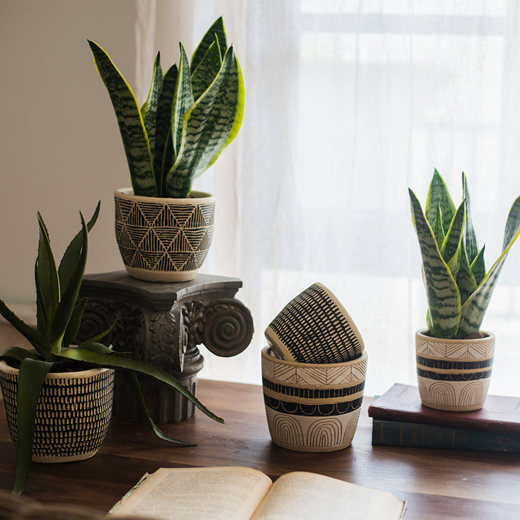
The geometric patterned ceramic pot at (312,402) is roughly 0.4 feet across.
Measured along its longest side, the potted plant at (172,154) is about 1.2 feet.
Going straight from the ornate stone pedestal at (165,332) to the geometric patterned ceramic pot at (312,402) covers 0.7 feet.
The estimated width of the ornate stone pedestal at (165,332) is 0.8 feet.
In camera coordinates, the ornate stone pedestal at (165,332) has a depth of 4.4 feet.
